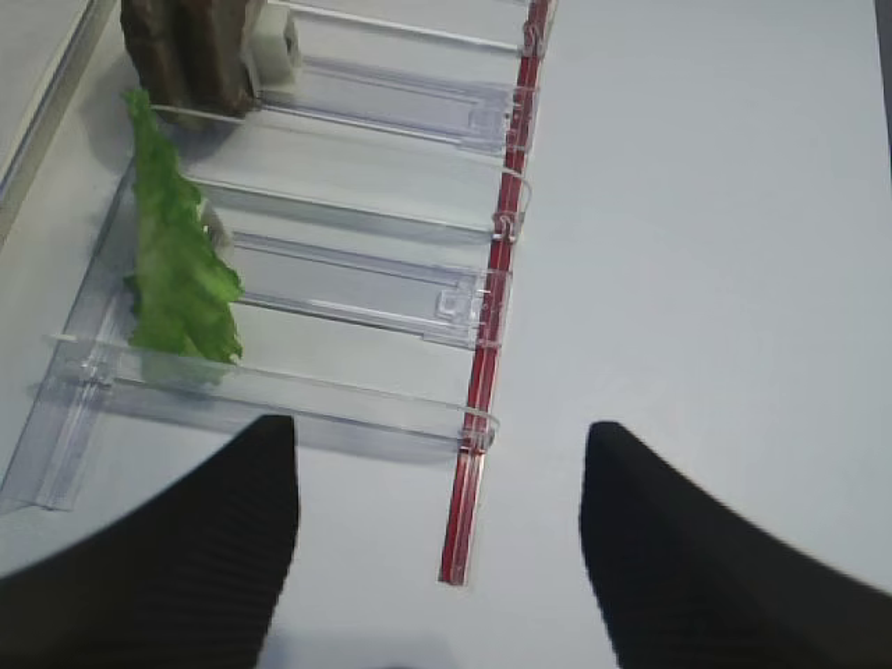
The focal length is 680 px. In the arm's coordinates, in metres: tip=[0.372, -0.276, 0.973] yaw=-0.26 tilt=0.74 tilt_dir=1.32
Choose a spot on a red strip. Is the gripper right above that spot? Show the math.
Red strip: pixel (468, 470)
Going straight down, the gripper lands at: (447, 519)
Gap right in the image ≈ 0.009 m
Gap up in the image ≈ 0.020 m
Image right, in the arm's axes = (cos(yaw), sin(yaw)) = (cos(-0.26), sin(-0.26)) = (0.966, -0.257)
Image up, in the arm's axes = (-sin(yaw), cos(yaw)) = (0.257, 0.966)
Move = gap right · image right + gap up · image up = 0.009 · (0.966, -0.257) + 0.020 · (0.257, 0.966) = (0.014, 0.017) m
Target = tip + move = (0.372, -0.276) + (0.014, 0.017) = (0.386, -0.259) m
Distance to move = √(0.014² + 0.017²) = 0.022 m
Lined up (within 0.02 m)? 0.022 ≥ 0.02, so no
